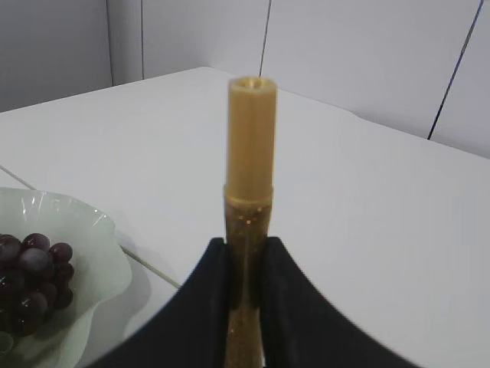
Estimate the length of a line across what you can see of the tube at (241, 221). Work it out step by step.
Physical size ~ 1.2 cm
Endpoints: (225, 221), (269, 223)
Apparent size = sqrt((269 - 225)**2 + (223 - 221)**2) = 44 px
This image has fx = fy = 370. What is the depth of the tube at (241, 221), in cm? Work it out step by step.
Distance from the camera = focal length * physical size / apparent size = 370 * 1.2 / 44 = 10.1 cm
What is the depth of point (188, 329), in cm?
7.1
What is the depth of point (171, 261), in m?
0.371
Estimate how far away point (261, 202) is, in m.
0.101
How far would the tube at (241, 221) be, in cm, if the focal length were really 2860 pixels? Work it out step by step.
Distance from the camera = focal length * physical size / apparent size = 2860 * 1.2 / 44 = 78.0 cm
